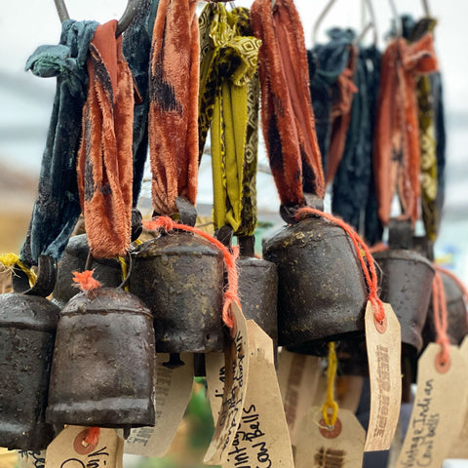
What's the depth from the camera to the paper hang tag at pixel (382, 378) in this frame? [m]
about 0.742 m
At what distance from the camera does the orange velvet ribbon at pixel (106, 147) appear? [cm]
about 70.0 cm
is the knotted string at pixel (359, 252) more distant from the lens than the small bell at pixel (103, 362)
yep
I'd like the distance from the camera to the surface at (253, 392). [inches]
about 27.7 in
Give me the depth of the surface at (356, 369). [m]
about 0.964 m
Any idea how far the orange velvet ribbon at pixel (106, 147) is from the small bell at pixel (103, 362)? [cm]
about 14.2 cm
